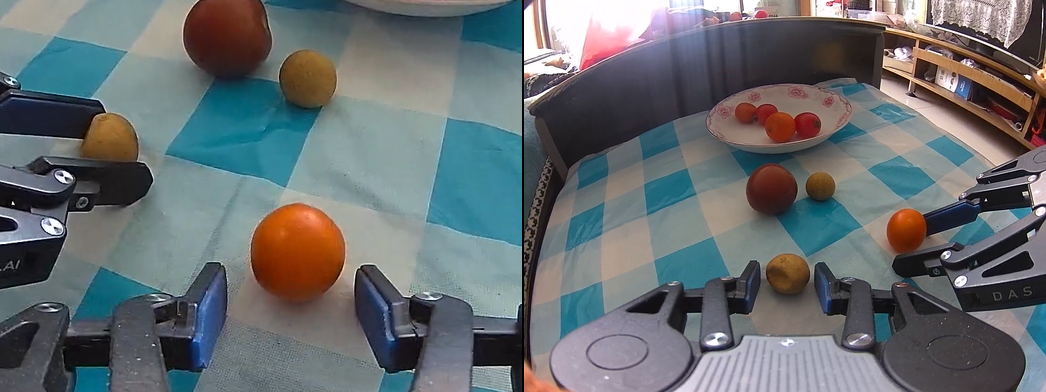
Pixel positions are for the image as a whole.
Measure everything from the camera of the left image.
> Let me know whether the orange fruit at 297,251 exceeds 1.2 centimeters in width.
yes
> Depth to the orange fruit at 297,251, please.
Depth: 13.3 centimeters.
